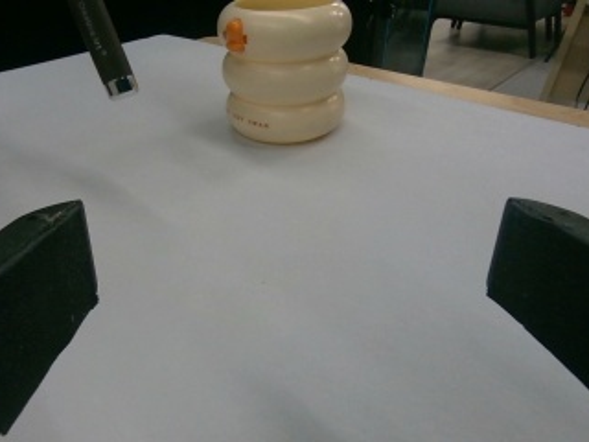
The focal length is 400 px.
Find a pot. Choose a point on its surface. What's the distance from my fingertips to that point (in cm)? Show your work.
Where the fingertips would meet: pixel (293, 251), depth ≈ 11.2 cm
Pot: pixel (286, 70), depth ≈ 29.0 cm
Forward = object depth − fingertip depth = 29.0 − 11.2 = 17.8 cm
Right of the fingertips ≈ 0.9 cm
Down from the fingertips ≈ -11.8 cm
Total distance = √(forward² + right² + down²) = √(17.8² + 0.9² + (-11.8)²) = 21.4 cm
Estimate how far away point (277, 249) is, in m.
0.228
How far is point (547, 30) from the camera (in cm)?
302.5
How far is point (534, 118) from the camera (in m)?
0.351
